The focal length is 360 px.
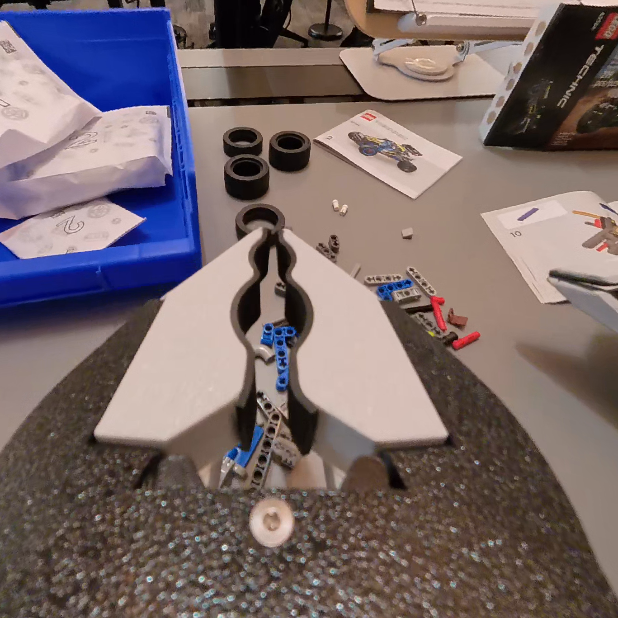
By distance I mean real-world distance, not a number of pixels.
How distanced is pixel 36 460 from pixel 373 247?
0.954 ft

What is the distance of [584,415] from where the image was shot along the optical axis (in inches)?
10.27

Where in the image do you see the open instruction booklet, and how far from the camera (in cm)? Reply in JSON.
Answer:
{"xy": [592, 237], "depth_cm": 33.0}

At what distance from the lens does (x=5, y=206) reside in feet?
0.905

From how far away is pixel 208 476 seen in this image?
0.074 metres

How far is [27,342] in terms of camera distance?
23.3 centimetres

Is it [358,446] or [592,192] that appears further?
[592,192]

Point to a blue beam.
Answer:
(281, 354)

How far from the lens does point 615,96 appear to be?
1.266ft

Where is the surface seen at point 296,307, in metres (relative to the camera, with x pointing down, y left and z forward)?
(-0.001, 0.005, 0.105)

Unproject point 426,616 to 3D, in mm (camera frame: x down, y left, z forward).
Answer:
(35, -13, 48)

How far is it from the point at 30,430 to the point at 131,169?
0.280m

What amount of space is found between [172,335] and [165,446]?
0.028m

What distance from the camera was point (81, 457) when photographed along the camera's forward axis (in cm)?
6.1

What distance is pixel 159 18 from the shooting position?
32.8 centimetres

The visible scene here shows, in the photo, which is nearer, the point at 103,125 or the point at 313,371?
the point at 313,371

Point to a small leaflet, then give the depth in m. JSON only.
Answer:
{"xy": [388, 150], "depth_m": 0.401}

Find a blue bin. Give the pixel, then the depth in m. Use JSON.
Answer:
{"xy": [38, 260], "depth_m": 0.208}

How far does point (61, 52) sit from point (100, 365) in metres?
0.429

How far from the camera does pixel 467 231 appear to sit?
346 mm
